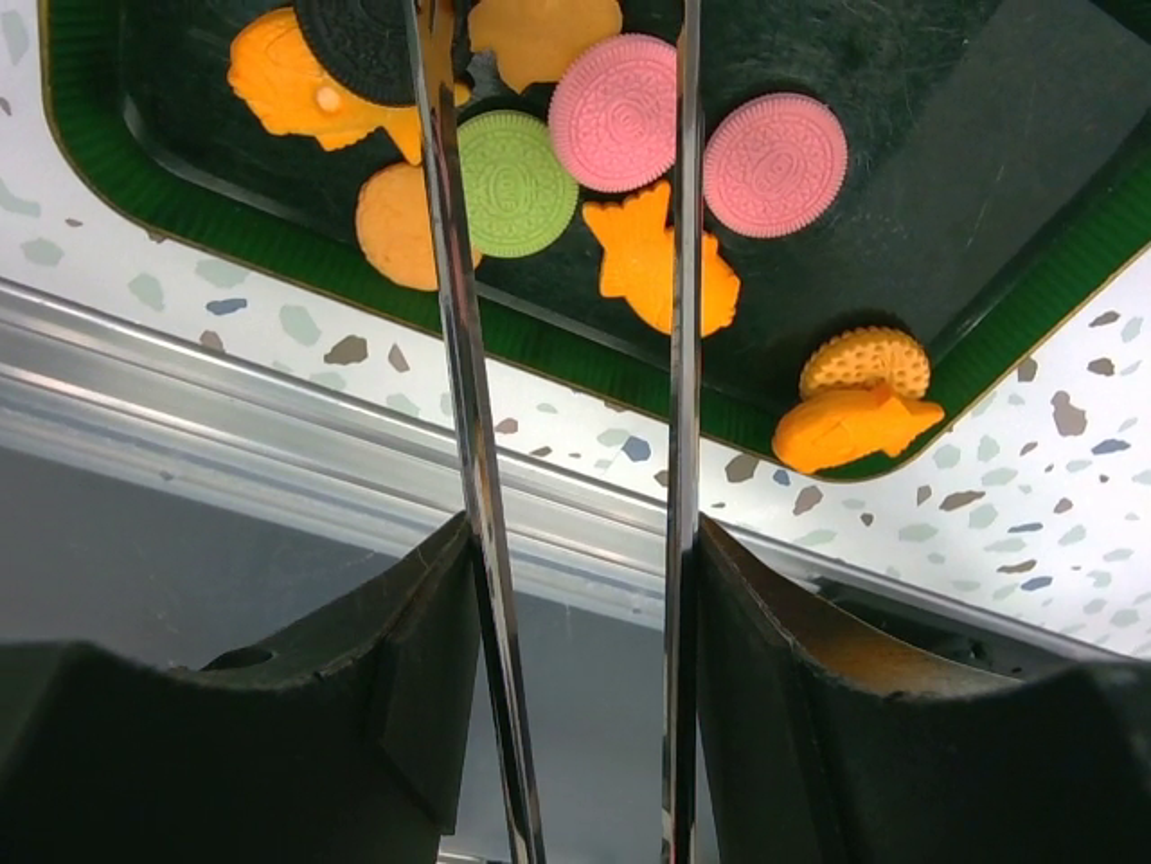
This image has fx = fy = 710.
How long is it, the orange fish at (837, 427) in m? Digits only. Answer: 0.066
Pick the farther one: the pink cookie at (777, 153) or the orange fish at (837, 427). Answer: orange fish
